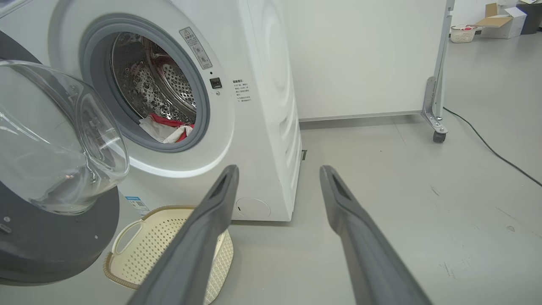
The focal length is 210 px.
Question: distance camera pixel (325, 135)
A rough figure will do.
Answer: approximately 1.08 meters

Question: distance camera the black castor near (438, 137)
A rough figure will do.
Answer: approximately 0.83 meters

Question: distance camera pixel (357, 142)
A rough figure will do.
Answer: approximately 0.98 meters

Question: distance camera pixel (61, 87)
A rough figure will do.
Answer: approximately 0.35 meters

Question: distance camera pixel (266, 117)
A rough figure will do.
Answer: approximately 0.46 meters

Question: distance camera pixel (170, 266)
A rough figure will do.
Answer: approximately 0.06 meters

